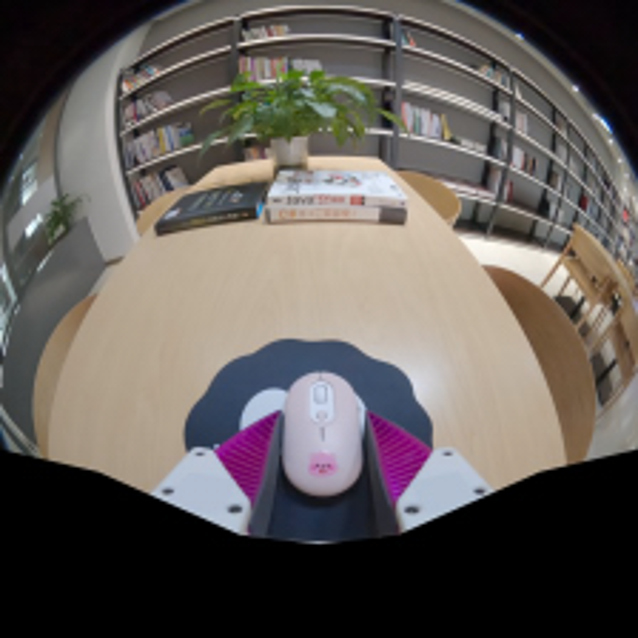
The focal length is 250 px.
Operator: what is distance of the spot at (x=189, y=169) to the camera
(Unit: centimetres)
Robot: About 170.8 cm
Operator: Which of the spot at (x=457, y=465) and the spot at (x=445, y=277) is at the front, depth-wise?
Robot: The spot at (x=457, y=465)
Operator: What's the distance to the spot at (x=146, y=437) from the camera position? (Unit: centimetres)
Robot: About 18.0 cm
